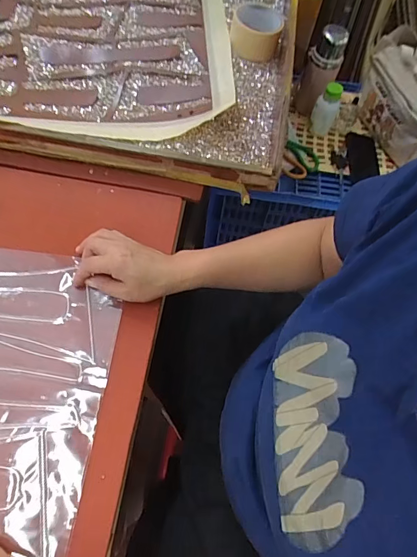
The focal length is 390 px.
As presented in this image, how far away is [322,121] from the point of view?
95.8 cm

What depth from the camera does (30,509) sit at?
378mm

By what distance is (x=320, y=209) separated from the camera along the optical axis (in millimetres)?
959

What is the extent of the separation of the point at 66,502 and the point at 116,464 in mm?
56

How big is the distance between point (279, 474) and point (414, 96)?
0.92 meters

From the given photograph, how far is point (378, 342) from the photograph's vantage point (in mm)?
272

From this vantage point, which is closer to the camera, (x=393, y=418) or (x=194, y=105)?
(x=393, y=418)

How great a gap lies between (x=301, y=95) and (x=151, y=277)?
76.2cm

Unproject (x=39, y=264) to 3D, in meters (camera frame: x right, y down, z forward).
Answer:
(-0.213, -0.018, 0.486)

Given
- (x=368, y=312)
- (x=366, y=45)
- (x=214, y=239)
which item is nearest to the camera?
(x=368, y=312)

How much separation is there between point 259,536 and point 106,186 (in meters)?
0.47

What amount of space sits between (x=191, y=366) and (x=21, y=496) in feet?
0.83

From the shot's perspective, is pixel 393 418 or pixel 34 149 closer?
pixel 393 418

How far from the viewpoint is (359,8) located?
123.2cm

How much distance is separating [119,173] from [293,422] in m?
0.42

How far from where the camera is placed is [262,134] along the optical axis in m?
0.60

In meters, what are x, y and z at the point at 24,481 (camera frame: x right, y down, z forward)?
(-0.185, 0.204, 0.389)

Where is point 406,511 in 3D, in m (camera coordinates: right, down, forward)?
(0.110, 0.129, 0.215)

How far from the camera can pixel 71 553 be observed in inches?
14.36

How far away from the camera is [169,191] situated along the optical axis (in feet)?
1.81

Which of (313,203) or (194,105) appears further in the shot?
(313,203)

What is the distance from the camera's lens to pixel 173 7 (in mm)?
716

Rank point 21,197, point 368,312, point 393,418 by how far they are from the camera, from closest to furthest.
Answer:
point 393,418, point 368,312, point 21,197
